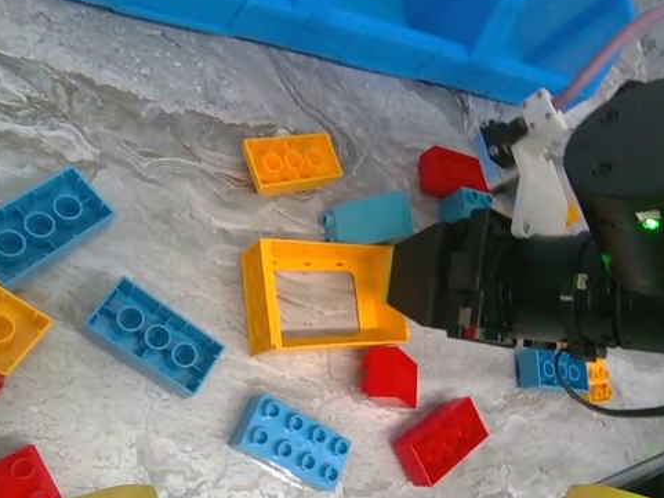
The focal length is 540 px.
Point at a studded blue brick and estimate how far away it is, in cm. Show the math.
Position in the image: (293, 442)
Edge pixels: (242, 417), (343, 467)
Span in pixels = sqrt((343 - 242)^2 + (467 - 417)^2) = 113 px
Physical span ≈ 6.7 cm
Distance from the camera = focal length * physical span / span in pixels = 540 * 6.7 / 113 = 32.0 cm
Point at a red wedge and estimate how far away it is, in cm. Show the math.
Position in the image: (389, 375)
Edge pixels: (389, 346), (389, 400)
Span in pixels = 400 - 346 = 54 px
Physical span ≈ 3.5 cm
Distance from the camera = focal length * physical span / span in pixels = 540 * 3.5 / 54 = 35.0 cm
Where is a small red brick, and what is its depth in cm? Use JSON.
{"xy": [6, 483], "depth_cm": 22.9}
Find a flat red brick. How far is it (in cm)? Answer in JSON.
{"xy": [441, 442], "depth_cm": 35.8}
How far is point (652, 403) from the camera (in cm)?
54.0
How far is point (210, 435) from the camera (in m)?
0.298
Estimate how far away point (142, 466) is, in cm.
27.6
